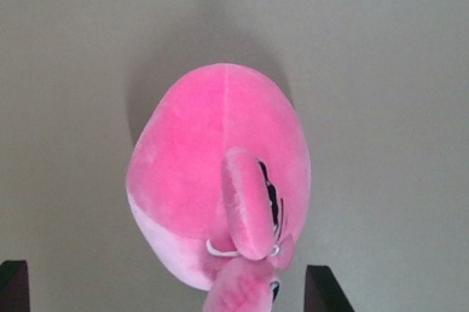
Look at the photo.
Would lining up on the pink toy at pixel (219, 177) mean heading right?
yes
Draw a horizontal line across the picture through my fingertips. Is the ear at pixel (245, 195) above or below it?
above
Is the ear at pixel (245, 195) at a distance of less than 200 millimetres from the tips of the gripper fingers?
yes
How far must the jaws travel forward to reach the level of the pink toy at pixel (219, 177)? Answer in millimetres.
123
